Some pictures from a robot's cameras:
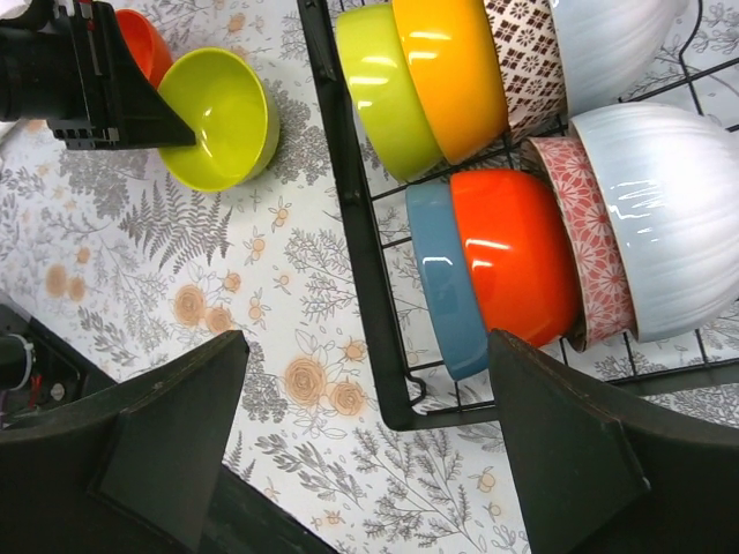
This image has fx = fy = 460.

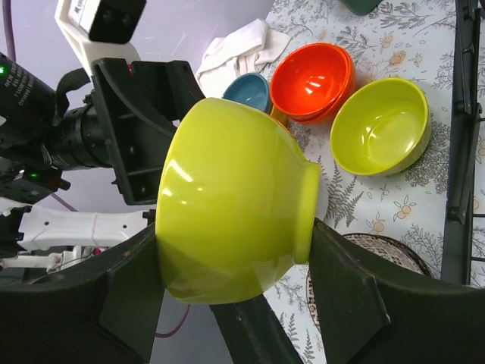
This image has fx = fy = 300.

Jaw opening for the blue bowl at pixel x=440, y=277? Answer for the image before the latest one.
21 mm
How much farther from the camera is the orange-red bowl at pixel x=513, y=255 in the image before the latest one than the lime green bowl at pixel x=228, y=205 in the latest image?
94 mm
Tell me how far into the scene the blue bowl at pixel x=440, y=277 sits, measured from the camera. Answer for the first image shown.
213 mm
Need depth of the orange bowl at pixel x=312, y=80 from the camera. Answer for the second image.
428 mm
